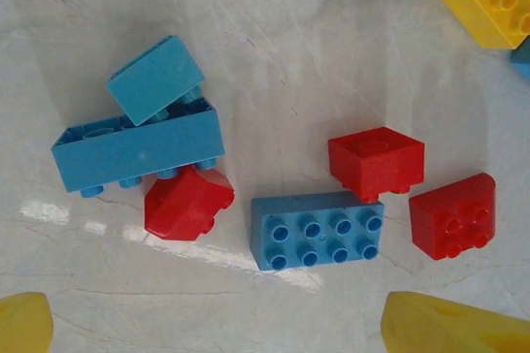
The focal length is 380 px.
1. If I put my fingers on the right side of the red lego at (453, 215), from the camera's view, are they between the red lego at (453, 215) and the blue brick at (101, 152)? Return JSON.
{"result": "no"}
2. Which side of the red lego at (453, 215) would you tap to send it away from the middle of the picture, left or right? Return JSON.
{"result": "left"}
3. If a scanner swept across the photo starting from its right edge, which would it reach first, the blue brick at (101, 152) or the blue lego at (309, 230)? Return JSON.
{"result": "the blue lego"}
